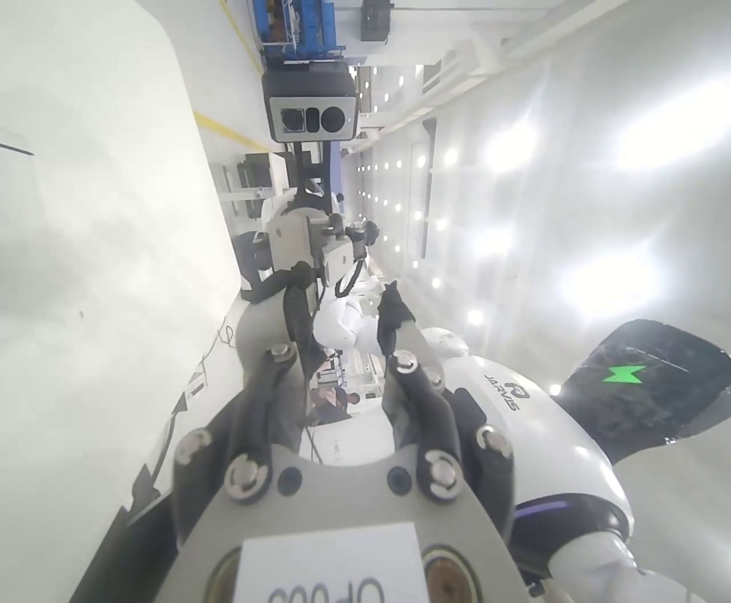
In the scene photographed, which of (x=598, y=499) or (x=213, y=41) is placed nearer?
(x=598, y=499)

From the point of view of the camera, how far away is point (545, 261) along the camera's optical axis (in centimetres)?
402.0

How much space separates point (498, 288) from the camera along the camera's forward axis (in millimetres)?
4780

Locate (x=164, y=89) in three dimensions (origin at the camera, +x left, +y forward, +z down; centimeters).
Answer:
(36.5, 49.6, -40.7)

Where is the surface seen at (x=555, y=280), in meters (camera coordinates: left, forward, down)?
(-3.124, 3.895, -0.287)

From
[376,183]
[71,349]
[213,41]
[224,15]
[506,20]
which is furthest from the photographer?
[376,183]

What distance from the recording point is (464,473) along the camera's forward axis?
0.07 metres

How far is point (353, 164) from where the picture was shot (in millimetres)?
7314

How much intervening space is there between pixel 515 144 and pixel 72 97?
5.66 m

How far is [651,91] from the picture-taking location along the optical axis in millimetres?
2929

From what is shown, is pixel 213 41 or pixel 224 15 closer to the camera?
pixel 213 41

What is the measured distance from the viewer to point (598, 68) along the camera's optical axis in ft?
10.99

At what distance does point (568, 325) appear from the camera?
148.55 inches

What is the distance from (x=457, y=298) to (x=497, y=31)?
16.107ft

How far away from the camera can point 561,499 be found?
0.32m

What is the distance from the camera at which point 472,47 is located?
4.68 m

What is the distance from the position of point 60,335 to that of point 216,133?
284.7cm

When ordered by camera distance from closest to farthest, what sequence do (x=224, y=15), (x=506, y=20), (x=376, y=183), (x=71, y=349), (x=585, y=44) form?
(x=71, y=349)
(x=224, y=15)
(x=585, y=44)
(x=506, y=20)
(x=376, y=183)

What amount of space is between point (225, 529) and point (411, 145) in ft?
26.63

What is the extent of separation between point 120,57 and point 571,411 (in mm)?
948

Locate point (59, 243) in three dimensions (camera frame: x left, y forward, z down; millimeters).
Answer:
(311, 270, -59)

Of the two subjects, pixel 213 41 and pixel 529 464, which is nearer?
pixel 529 464

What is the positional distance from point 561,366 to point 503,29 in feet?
19.26
